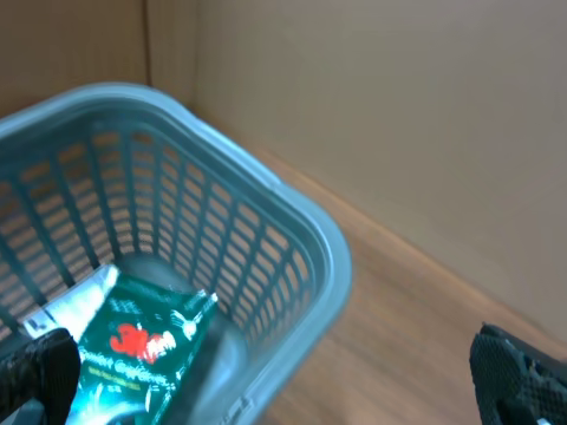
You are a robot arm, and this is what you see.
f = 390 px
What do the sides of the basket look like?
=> A grid of open slots
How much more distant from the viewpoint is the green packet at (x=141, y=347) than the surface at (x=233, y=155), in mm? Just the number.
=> 76
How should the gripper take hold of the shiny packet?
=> Pinch it gently by an edge and lift it slowly so that it doesn't tear or get squashed.
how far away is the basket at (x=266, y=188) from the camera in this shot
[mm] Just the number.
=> 339
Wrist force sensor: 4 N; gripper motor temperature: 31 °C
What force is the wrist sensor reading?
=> The wrist force sensor reads 4 N.
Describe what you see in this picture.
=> A grey-blue plastic basket with a shiny packet inside stands on a wooden surface beside a plain wall, with dark gripper fingertips at the bottom corners.
